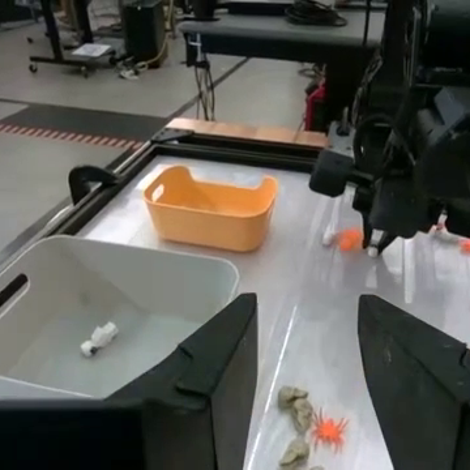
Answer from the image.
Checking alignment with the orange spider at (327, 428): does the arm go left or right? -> right
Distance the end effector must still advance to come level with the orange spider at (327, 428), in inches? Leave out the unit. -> 6.4
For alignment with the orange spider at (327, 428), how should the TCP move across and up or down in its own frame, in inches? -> right: 1.3 and down: 7.7
